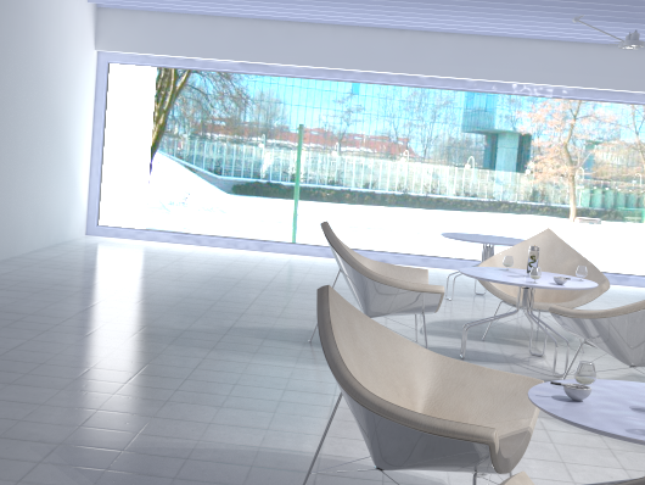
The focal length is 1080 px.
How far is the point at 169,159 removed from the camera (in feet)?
43.6

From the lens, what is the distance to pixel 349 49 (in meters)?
11.3

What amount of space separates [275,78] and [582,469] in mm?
9275

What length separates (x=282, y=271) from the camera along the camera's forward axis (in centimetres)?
1013

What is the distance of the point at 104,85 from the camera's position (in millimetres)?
11617

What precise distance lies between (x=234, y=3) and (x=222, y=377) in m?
5.57

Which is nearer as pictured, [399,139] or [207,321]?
[207,321]

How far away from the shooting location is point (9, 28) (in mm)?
8855

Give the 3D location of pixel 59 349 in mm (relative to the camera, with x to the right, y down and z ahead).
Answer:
(-1441, 582, 5840)

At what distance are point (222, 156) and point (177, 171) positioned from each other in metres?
0.59

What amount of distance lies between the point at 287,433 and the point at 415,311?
2033 mm

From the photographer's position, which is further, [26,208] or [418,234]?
[418,234]

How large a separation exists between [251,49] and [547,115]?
12.5ft

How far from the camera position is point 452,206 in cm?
1313

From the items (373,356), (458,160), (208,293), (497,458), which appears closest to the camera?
(497,458)

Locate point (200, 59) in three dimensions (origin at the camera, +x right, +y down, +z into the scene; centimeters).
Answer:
(-131, -196, 1153)

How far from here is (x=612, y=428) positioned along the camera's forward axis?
118 inches

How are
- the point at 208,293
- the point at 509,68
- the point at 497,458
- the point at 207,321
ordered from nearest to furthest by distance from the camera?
the point at 497,458 → the point at 207,321 → the point at 208,293 → the point at 509,68

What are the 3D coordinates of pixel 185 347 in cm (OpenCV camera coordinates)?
(-79, 61, 619)

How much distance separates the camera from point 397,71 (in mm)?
11273

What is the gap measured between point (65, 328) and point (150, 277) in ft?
8.25

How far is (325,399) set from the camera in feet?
17.3
